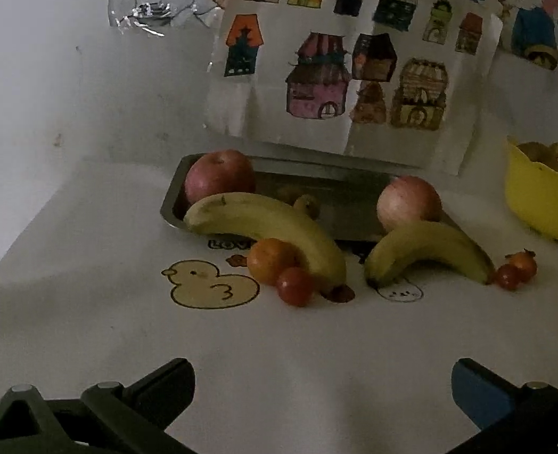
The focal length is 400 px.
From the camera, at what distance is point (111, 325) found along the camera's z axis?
233 mm

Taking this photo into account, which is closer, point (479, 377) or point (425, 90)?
point (479, 377)

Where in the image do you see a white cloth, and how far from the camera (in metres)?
(318, 341), 0.245 metres

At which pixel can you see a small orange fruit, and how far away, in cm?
[271, 259], 28.2 cm

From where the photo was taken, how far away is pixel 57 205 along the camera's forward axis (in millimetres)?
375

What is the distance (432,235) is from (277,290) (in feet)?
0.483

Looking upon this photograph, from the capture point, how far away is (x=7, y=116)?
444 millimetres

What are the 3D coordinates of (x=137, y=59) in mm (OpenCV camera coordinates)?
(-180, -209, 447)

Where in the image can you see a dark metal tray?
[350, 225]

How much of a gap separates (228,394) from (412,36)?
47.8 centimetres

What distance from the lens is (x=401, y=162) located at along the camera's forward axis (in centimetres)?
54.1

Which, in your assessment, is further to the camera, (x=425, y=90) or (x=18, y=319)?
(x=425, y=90)

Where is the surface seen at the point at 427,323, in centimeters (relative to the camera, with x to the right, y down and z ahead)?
(10.8, 7.0, 27.3)

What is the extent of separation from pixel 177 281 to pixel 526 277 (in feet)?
1.057

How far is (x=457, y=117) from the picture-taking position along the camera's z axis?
52.1 centimetres

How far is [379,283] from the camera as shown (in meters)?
0.304

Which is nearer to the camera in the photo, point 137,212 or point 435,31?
point 137,212

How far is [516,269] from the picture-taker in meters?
0.323

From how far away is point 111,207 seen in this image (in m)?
0.381

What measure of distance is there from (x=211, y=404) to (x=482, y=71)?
1.800 feet
